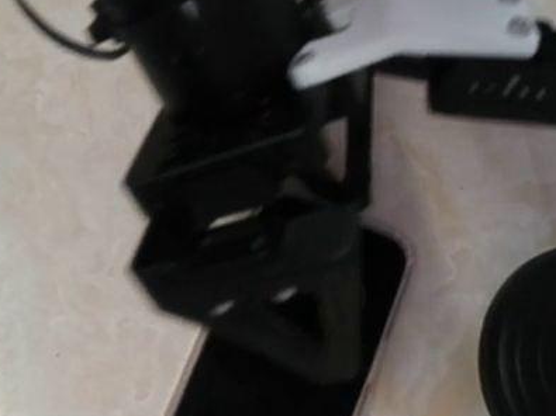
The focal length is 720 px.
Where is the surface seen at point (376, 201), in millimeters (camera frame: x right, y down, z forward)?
(46, -3, 335)

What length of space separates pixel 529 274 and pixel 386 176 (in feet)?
0.266

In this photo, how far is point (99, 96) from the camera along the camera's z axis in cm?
33.7

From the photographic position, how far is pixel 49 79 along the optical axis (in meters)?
0.337

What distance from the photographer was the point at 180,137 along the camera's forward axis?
8.69 inches

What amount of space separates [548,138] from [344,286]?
20.2 centimetres

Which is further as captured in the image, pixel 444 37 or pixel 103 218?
pixel 103 218

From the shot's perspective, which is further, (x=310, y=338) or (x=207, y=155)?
(x=310, y=338)

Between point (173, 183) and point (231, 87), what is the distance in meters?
0.033

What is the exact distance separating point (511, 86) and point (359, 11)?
2.01 inches

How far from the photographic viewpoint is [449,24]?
0.662 feet

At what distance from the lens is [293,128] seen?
0.637 ft

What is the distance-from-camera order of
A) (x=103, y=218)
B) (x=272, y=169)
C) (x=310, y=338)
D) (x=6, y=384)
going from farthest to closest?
(x=103, y=218)
(x=6, y=384)
(x=310, y=338)
(x=272, y=169)

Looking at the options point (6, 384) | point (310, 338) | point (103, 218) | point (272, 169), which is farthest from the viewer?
point (103, 218)

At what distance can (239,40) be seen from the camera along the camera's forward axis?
20.3cm

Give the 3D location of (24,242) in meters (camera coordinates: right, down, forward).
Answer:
(-0.114, 0.016, 0.311)

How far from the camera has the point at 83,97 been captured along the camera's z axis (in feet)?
1.102

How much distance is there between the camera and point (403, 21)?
0.204 metres

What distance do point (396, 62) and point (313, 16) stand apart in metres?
0.030

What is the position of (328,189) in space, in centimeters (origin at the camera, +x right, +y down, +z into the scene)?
(2.3, -0.9, 32.3)

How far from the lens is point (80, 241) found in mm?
314

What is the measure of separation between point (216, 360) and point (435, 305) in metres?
0.102
